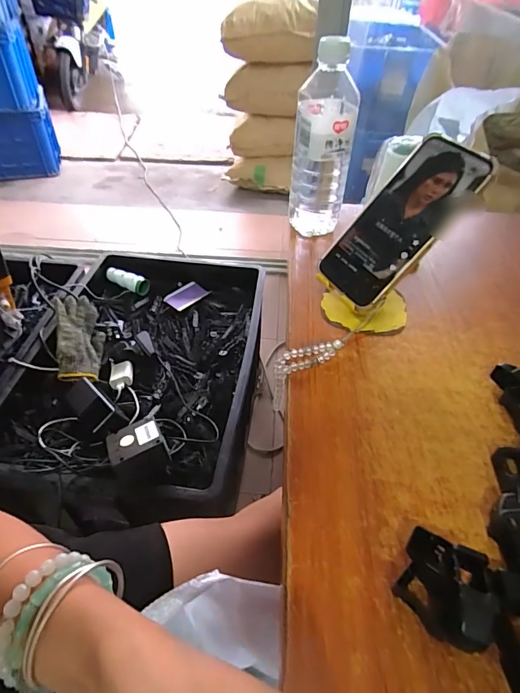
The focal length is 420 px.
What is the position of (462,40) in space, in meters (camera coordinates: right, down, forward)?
(0.615, -0.932, 1.266)

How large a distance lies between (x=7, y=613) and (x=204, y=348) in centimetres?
69.0

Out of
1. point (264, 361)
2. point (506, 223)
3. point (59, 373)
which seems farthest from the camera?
point (264, 361)

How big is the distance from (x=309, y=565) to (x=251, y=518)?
0.646ft

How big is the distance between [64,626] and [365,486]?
0.210 meters

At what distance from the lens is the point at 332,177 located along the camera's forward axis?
51.0 cm

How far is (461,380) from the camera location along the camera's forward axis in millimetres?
392

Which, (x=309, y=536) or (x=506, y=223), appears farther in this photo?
(x=506, y=223)

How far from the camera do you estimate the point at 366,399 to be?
372 millimetres

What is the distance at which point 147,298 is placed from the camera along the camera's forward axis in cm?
99.7

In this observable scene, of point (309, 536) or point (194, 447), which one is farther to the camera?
point (194, 447)

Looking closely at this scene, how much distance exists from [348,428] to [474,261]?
1.090 feet

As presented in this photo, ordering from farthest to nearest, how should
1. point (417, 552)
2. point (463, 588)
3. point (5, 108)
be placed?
point (5, 108) → point (417, 552) → point (463, 588)

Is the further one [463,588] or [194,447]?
[194,447]

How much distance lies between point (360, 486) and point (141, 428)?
402 mm

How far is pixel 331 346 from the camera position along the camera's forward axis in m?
0.405

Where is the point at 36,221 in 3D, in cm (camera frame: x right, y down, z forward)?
(-92.0, -51.3, 171.2)

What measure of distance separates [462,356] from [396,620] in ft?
0.842

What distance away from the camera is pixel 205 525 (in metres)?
0.449

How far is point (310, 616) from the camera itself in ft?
0.829

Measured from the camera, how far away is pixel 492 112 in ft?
2.716

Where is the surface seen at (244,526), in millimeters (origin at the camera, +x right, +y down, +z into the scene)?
(-17, 193, 447)

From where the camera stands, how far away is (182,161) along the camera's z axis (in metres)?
2.330
